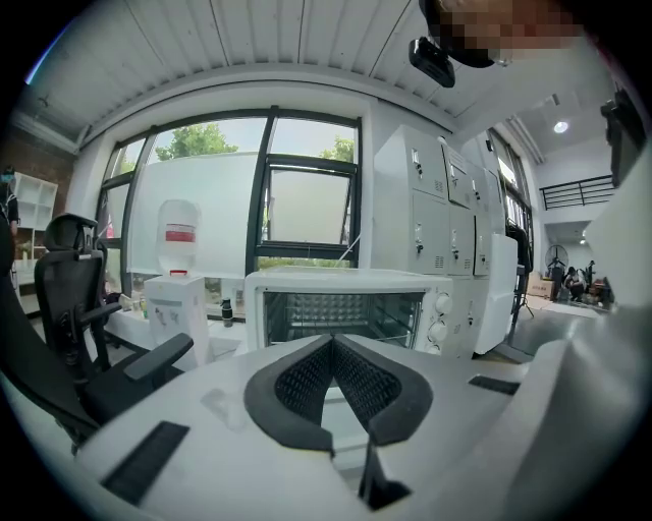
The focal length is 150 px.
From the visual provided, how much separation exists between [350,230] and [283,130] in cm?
124.5

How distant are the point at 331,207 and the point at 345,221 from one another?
0.644 feet

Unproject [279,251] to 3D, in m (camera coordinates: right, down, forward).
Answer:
(-0.408, -0.062, 1.249)

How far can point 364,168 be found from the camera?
1286 millimetres

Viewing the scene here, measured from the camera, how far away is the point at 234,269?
4.085 ft

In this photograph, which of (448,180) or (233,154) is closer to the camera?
(448,180)

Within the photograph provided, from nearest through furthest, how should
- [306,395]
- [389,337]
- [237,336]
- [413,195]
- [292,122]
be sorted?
[306,395]
[389,337]
[413,195]
[237,336]
[292,122]

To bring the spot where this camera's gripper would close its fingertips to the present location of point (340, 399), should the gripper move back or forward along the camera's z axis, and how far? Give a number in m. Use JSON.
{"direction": "forward", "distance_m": 0.149}

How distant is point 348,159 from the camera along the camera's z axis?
1.399 meters

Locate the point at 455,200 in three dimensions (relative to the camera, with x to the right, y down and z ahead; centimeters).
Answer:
(77.8, -35.8, 75.3)

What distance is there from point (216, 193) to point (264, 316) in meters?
1.489

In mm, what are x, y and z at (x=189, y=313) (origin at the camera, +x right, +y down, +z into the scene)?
(-771, 305, 660)

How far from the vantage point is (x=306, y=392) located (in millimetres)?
68

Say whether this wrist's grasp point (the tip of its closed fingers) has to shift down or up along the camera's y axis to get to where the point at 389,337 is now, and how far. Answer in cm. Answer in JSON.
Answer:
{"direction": "down", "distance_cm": 16.0}

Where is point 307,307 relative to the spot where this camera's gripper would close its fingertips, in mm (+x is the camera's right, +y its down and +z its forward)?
(-78, 104, 374)

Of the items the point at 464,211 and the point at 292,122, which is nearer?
the point at 464,211

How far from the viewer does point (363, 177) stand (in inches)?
51.75

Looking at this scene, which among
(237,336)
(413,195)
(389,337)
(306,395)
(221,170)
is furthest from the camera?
(221,170)

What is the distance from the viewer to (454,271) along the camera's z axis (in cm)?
76.9

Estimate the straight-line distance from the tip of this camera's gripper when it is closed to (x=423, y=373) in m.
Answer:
0.070

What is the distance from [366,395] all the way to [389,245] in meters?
0.891

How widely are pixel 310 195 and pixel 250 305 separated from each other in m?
1.359

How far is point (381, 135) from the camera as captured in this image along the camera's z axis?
43.70 inches

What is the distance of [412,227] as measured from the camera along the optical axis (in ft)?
2.303

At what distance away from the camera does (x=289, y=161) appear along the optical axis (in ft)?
4.050

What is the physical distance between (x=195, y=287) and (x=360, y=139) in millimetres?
1873

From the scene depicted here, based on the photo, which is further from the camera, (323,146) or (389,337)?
(323,146)
